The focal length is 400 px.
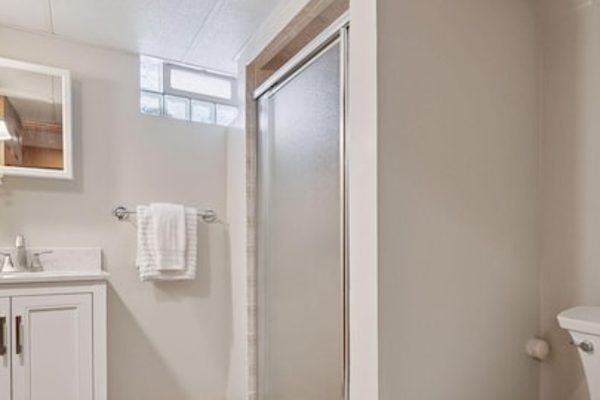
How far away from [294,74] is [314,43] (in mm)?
221

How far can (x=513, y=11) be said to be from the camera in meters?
1.66

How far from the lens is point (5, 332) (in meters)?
1.42

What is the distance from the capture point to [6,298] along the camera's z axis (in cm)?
144

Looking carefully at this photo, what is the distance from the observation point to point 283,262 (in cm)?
188

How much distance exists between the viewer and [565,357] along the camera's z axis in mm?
1507

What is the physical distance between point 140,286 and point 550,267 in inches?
78.4

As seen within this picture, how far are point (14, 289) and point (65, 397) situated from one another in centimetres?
45

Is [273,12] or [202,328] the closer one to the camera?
[273,12]

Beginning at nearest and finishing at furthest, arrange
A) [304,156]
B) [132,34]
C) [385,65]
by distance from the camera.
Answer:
[385,65]
[304,156]
[132,34]

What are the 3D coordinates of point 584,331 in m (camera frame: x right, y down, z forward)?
(0.93, 0.43, 1.22)

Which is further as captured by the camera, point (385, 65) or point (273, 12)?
point (273, 12)

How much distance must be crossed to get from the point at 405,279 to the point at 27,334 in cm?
138

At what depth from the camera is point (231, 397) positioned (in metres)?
2.21

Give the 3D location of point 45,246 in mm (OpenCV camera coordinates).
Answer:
(-1215, 234, 1940)

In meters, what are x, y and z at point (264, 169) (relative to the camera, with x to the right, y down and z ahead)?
(-0.18, -0.15, 2.09)

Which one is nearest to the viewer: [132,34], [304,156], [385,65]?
[385,65]

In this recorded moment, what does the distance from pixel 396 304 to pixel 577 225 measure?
900mm

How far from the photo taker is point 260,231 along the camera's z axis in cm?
211

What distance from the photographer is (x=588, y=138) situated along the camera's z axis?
154 cm

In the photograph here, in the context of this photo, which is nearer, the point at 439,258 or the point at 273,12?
the point at 439,258

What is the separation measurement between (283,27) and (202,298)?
4.86 feet

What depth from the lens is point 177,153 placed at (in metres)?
2.31
